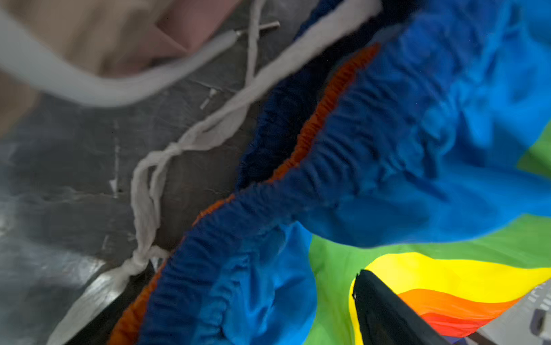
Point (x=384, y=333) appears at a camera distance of 8cm.
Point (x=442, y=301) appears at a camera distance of 18cm.
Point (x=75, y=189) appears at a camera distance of 7cm.
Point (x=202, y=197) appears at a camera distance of 9cm.
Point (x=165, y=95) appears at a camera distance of 7cm.
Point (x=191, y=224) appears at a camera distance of 10cm.
